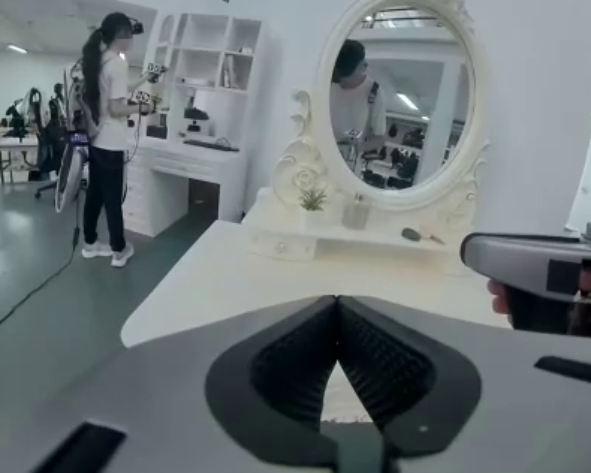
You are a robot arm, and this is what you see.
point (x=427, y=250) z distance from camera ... 540 millimeters
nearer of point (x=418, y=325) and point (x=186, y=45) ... point (x=418, y=325)
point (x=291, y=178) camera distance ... 580 millimeters
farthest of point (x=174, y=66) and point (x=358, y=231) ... point (x=174, y=66)
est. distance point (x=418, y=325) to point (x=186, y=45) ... 2325 millimeters
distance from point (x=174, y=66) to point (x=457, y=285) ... 2390 millimeters
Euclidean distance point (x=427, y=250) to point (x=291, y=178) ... 410 millimeters
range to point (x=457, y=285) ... 545 millimeters
